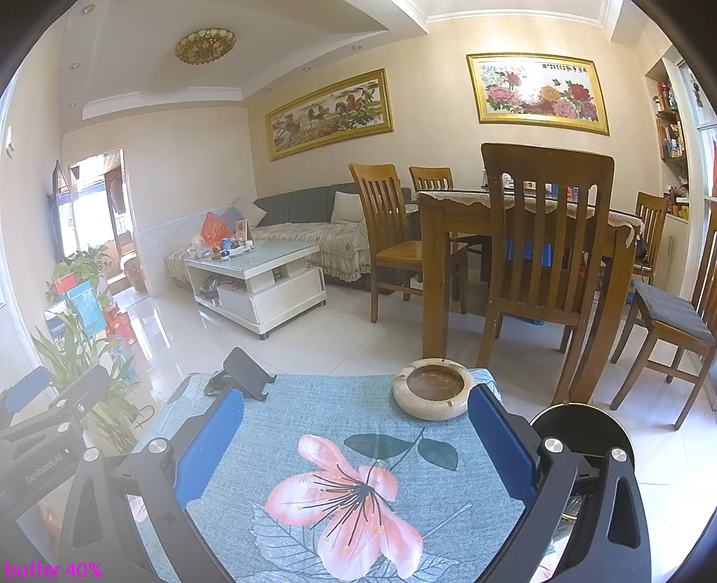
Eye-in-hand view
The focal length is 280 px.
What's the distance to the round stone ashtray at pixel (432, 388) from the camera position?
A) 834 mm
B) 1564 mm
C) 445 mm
C)

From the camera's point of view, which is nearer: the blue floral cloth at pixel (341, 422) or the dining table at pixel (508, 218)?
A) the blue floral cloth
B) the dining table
A)

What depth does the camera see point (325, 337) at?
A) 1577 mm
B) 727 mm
A)

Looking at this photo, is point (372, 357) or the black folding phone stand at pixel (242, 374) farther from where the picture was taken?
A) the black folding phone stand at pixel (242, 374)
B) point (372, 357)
B)

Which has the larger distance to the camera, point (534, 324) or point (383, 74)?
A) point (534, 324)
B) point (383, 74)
B)

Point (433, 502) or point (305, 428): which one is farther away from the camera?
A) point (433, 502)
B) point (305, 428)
B)

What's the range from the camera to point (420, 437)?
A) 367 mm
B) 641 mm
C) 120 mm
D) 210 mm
A)

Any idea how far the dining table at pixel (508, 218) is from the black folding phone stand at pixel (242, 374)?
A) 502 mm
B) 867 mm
B)

